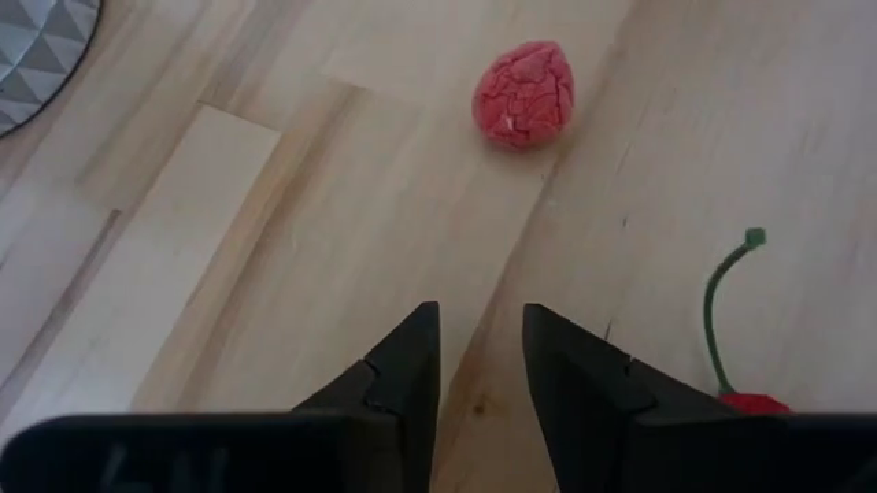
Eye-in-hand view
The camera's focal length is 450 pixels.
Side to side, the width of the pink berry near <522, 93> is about 2.8 cm.
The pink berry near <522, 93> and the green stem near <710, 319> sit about 7.7 cm from each other.
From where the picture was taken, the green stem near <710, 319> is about 11.2 cm away.
